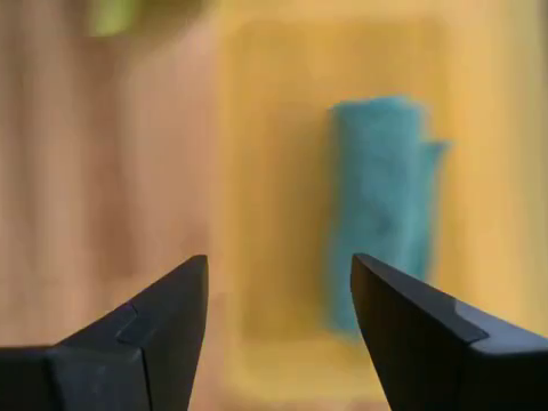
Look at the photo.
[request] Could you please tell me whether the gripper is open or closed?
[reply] It is open.
[request] How far is the point at (378, 206) to pixel (8, 324) (cm)?
[reply] 26.4 centimeters
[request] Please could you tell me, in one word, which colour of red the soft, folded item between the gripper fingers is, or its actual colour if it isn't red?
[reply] Teal
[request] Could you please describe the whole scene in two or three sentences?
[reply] A blurry view looks down on a yellow tray resting on a wood-toned surface, with a folded teal cloth-like item inside the tray. Two dark gripper fingers reach in from the bottom of the view, and part of a green object shows near the top left.
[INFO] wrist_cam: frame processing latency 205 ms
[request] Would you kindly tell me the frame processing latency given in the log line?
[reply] 205 ms
